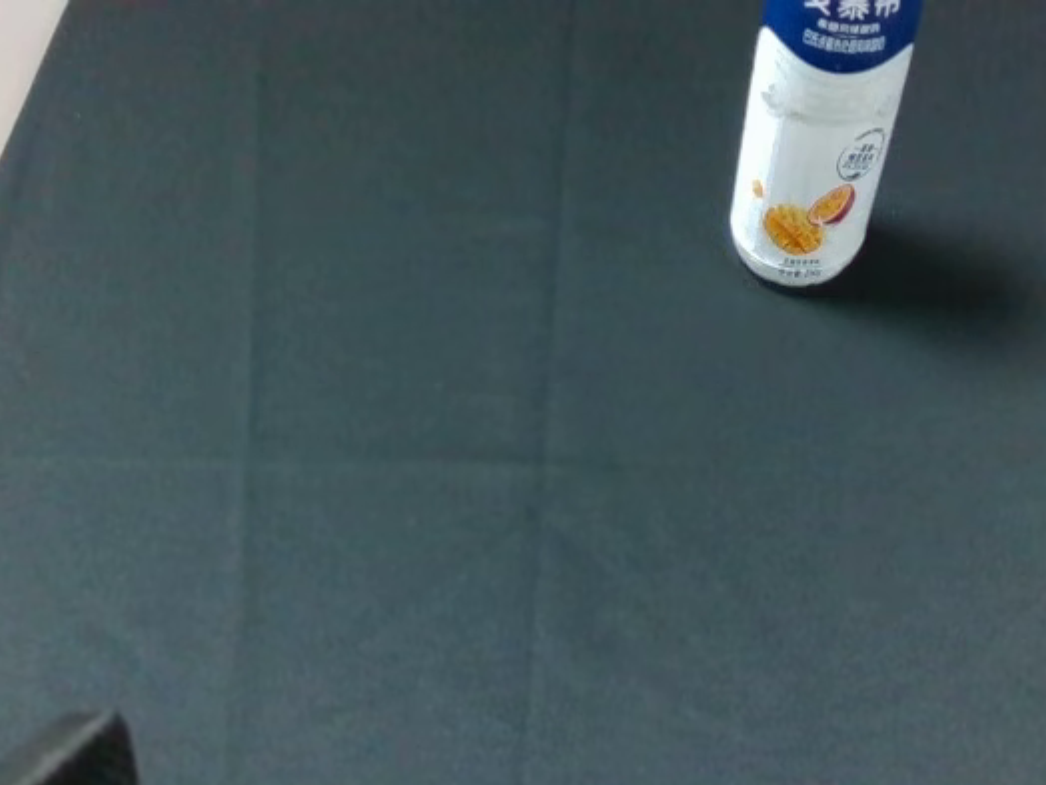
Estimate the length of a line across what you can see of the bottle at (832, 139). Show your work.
Actual size ≈ 4.9 cm
Edge pixels: (744, 125), (888, 149)
Size in pixels = √((888 − 744)² + (149 − 125)²) = 146 px
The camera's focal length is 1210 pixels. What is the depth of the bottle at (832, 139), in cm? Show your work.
Distance = focal length × actual size ÷ size in pixels = 1210 × 4.9 ÷ 146 = 40.6 cm
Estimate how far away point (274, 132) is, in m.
0.496
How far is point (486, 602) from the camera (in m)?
0.383
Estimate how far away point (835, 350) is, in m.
0.438
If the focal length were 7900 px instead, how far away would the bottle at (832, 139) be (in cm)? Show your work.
Distance = focal length × actual size ÷ size in pixels = 7900 × 4.9 ÷ 146 = 265.1 cm
